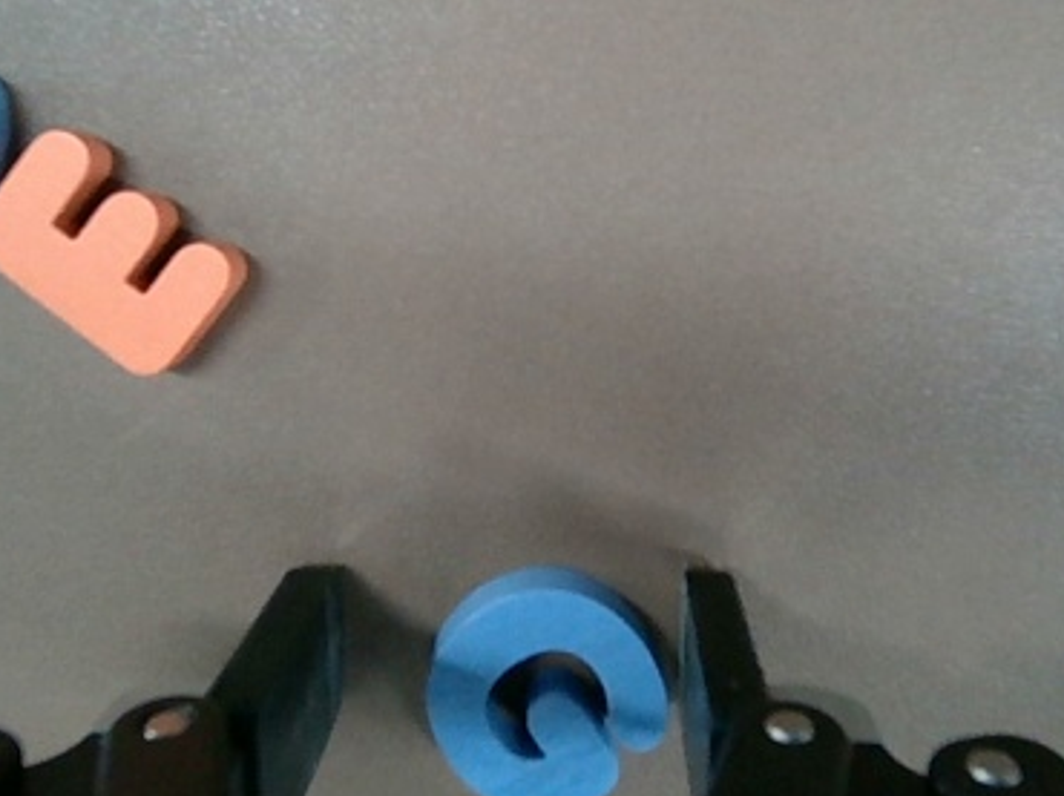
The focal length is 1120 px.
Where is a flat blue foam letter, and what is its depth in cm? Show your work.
Pixel: (547, 691)
Edges: (457, 775), (628, 605)
Apparent span = sqrt((628 - 457)^2 + (775 - 605)^2) = 241 px
Actual span ≈ 3.3 cm
Depth = focal length * actual span / apparent span = 1120 * 3.3 / 241 = 15.3 cm
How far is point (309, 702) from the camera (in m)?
0.14
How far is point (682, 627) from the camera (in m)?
0.16
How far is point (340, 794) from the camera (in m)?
0.16
